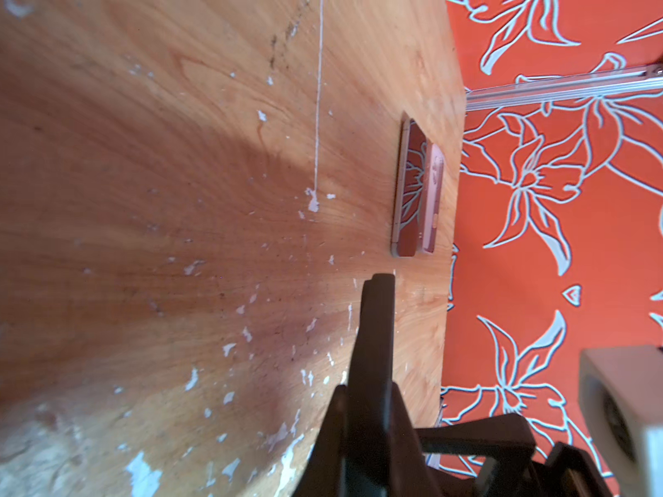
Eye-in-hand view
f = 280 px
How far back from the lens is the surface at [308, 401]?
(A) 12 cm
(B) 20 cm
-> B
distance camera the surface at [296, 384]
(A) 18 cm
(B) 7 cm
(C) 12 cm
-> A
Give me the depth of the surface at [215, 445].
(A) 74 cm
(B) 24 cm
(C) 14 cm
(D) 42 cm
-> C
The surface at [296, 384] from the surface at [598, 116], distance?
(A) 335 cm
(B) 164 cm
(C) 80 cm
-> C
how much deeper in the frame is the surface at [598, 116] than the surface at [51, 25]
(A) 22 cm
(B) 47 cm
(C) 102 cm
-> B
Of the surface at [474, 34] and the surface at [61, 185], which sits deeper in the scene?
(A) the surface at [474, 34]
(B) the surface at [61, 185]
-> A
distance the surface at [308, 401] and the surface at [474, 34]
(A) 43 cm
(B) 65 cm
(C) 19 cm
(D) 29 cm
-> B
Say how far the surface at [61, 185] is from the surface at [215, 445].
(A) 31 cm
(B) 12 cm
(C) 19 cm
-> B
